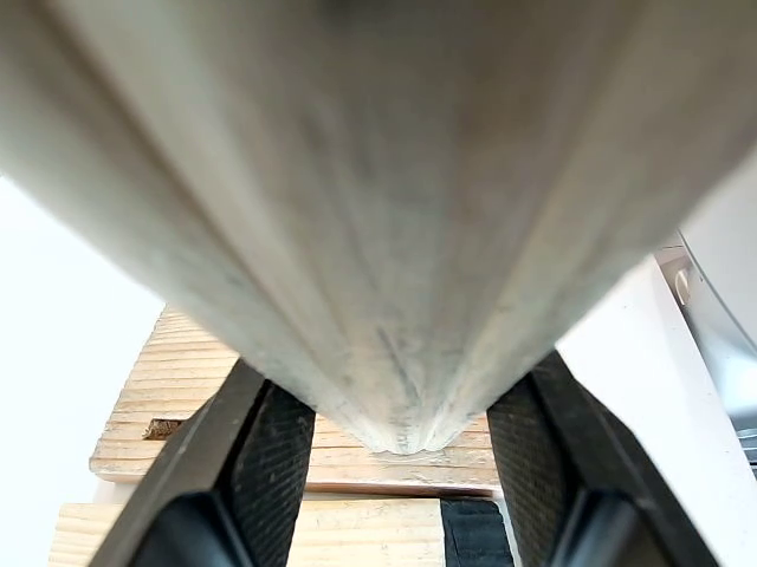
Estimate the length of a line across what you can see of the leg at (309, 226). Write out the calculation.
Physical size ≈ 7.7 cm
Edge pixels: (69, 226), (677, 226)
Size in the image = 677 − 69 = 608 px
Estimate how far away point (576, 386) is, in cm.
6.6
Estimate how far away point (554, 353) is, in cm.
7.3
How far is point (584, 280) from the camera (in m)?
0.051
